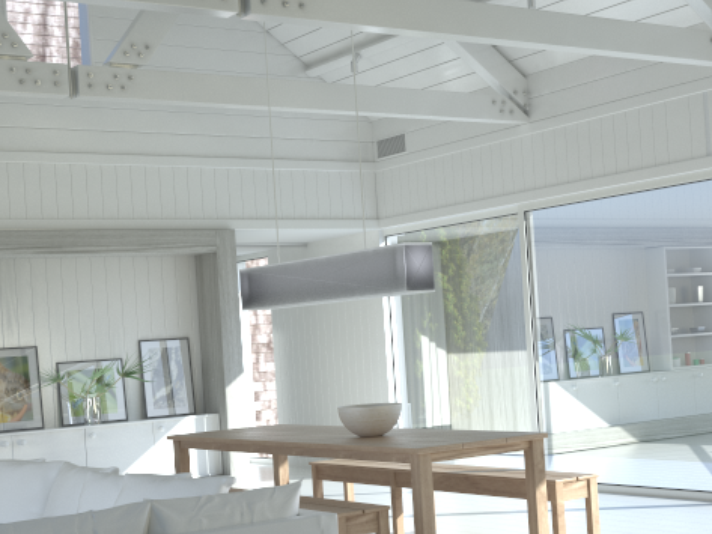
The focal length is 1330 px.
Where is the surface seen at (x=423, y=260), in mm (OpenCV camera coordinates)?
(385, -32, 7525)

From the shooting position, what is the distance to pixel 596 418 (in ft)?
34.8

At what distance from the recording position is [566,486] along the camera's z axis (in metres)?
7.57

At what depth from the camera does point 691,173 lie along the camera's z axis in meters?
9.72

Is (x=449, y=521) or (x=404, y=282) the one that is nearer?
(x=404, y=282)

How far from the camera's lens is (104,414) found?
38.1ft

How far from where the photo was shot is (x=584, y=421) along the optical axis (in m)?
10.7

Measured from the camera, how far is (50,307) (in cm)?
1147

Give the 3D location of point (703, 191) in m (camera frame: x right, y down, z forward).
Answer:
(2.54, -0.55, 9.65)

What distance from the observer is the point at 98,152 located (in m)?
11.5

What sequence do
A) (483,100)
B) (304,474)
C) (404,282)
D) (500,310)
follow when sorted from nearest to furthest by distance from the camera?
1. (404,282)
2. (483,100)
3. (500,310)
4. (304,474)

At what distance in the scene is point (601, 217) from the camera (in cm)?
1052

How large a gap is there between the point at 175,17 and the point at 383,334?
15.1ft

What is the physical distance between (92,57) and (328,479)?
4.37 metres

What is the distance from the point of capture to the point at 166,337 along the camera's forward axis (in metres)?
12.0

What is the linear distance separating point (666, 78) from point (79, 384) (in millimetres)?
5538

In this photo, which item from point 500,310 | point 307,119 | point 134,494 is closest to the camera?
point 134,494

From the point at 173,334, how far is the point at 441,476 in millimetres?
4350

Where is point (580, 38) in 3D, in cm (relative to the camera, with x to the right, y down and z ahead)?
(141, -143, 835)

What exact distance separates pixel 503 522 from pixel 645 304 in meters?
2.13

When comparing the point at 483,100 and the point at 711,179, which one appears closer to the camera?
the point at 711,179

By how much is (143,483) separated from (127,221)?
17.1 ft
